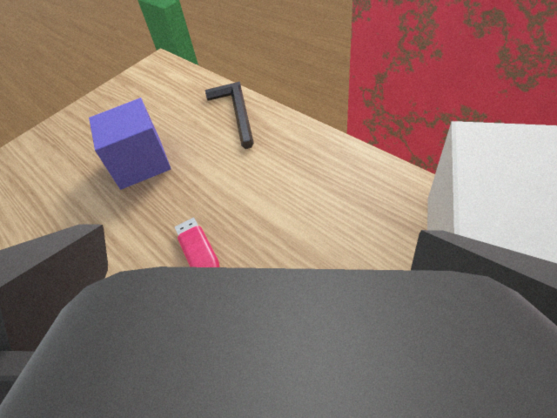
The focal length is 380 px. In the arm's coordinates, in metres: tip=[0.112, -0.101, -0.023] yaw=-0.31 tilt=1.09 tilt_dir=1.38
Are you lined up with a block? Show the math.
Block: pixel (511, 192)
Spot straight below the gripper: (285, 338)
Offset right in the image ≈ 0.098 m
Offset up in the image ≈ 0.041 m
Image right, in the arm's axes = (cos(yaw), sin(yaw)) = (cos(-0.31), sin(-0.31)) = (0.952, -0.305)
Image up, in the arm's axes = (-sin(yaw), cos(yaw)) = (0.305, 0.952)
Move = offset right × image right + offset up × image up = 0.098 × (0.952, -0.305) + 0.041 × (0.305, 0.952) = (0.106, 0.009) m
Goal = tip + move = (0.112, -0.101) + (0.106, 0.009) = (0.218, -0.092) m
Distance to move = √(0.106² + 0.009²) = 0.106 m
Lined up (within 0.02 m)? 0.106 ≥ 0.02, so no
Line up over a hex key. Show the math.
Hex key: pixel (238, 110)
Spot straight below the gripper: (285, 338)
Offset right in the image ≈ -0.024 m
Offset up in the image ≈ 0.194 m
Image right, in the arm's axes = (cos(yaw), sin(yaw)) = (cos(-0.31), sin(-0.31)) = (0.952, -0.305)
Image up, in the arm's axes = (-sin(yaw), cos(yaw)) = (0.305, 0.952)
Move = offset right × image right + offset up × image up = -0.024 × (0.952, -0.305) + 0.194 × (0.305, 0.952) = (0.036, 0.192) m
Goal = tip + move = (0.112, -0.101) + (0.036, 0.192) = (0.148, 0.091) m
Distance to move = √(0.036² + 0.192²) = 0.195 m
Already lined up (within 0.02 m)? 0.195 ≥ 0.02, so no
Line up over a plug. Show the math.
Plug: pixel (196, 245)
Spot straight below the gripper: (285, 338)
Offset right in the image ≈ -0.050 m
Offset up in the image ≈ 0.067 m
Image right, in the arm's axes = (cos(yaw), sin(yaw)) = (cos(-0.31), sin(-0.31)) = (0.952, -0.305)
Image up, in the arm's axes = (-sin(yaw), cos(yaw)) = (0.305, 0.952)
Move = offset right × image right + offset up × image up = -0.050 × (0.952, -0.305) + 0.067 × (0.305, 0.952) = (-0.027, 0.079) m
Goal = tip + move = (0.112, -0.101) + (-0.027, 0.079) = (0.085, -0.022) m
Distance to move = √((-0.027)² + 0.079²) = 0.083 m
Already lined up (within 0.02 m)? 0.083 ≥ 0.02, so no
